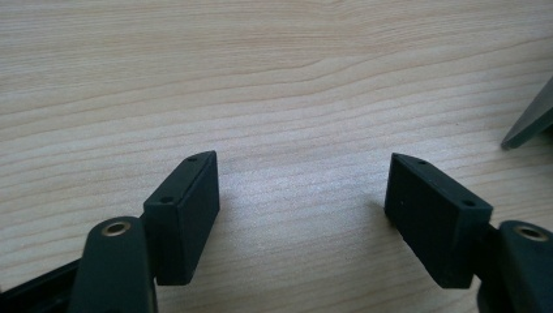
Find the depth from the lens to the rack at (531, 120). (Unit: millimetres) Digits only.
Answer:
110
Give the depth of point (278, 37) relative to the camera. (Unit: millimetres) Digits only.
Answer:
156
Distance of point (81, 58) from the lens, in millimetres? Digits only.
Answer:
147
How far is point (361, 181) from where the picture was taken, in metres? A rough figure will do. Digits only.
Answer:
0.11
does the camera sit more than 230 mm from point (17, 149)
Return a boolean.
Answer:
False
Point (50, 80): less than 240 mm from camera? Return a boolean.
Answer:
True
